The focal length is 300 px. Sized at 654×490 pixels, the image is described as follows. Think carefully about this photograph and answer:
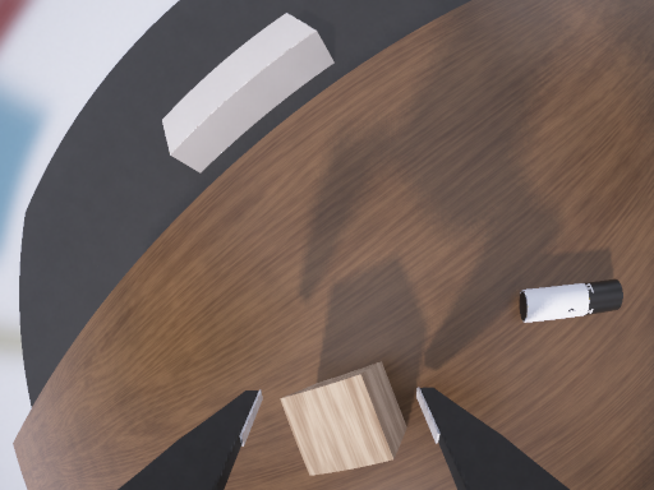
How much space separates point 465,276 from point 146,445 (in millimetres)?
264

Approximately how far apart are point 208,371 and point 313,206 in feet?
0.398

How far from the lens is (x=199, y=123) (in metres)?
1.191

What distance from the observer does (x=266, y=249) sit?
0.172 m

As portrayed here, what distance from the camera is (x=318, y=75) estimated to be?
1286mm

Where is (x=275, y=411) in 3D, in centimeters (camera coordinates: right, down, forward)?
(-2.8, 9.1, 14.6)

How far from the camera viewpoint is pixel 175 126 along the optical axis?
1.271 meters

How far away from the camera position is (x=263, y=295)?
166 millimetres

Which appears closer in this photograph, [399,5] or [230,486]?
[230,486]

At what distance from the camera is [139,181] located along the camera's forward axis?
5.489 feet

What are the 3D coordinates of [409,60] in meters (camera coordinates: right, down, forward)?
(0.054, -0.120, 0.167)

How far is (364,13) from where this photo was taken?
130.2 cm

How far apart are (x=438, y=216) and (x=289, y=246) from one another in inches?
3.20

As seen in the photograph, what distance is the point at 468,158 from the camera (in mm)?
139

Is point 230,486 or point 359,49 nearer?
point 230,486

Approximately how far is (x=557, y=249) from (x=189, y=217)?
229 mm
